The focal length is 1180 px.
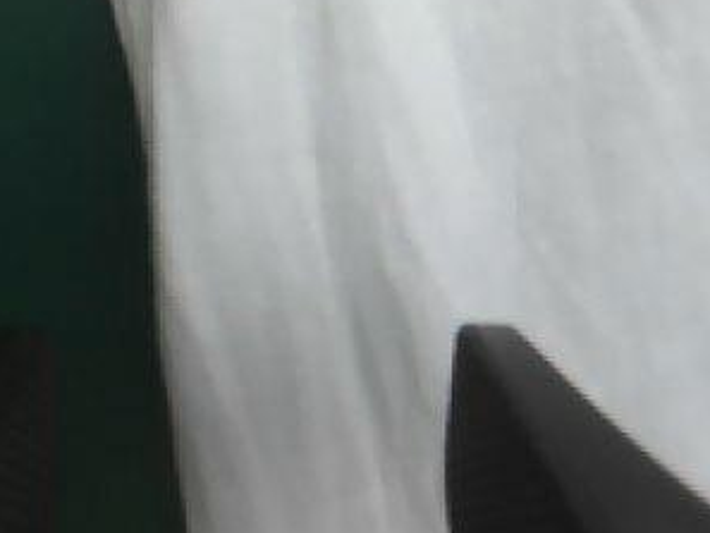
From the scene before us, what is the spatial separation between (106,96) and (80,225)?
0.055 ft

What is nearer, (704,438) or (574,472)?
(574,472)

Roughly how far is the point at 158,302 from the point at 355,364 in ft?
0.088

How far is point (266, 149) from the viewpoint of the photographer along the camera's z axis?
0.487 ft

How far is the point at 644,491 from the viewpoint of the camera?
0.297 feet

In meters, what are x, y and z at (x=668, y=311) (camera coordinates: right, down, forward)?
(0.041, 0.006, 0.165)

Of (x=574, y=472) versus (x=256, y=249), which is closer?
(x=574, y=472)

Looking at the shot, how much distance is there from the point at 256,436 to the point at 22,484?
5.4cm

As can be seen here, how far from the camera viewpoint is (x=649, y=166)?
16.0cm

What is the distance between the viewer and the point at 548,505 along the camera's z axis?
9.3cm

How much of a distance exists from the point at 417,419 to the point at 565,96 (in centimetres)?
4.7

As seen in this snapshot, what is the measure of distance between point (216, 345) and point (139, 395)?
0.039 feet

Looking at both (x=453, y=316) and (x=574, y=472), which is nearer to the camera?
(x=574, y=472)

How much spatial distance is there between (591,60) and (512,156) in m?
0.016

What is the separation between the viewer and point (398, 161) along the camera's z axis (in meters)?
0.152

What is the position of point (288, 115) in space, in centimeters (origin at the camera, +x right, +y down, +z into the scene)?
(-0.8, -1.9, 14.8)

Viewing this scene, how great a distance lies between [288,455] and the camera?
0.522ft

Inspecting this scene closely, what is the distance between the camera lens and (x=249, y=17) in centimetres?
14.4

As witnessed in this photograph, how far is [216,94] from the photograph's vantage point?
0.145 metres

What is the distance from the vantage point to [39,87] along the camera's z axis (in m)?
0.141

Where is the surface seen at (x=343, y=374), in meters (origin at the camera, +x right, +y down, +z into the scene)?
(-0.002, 0.014, 0.158)
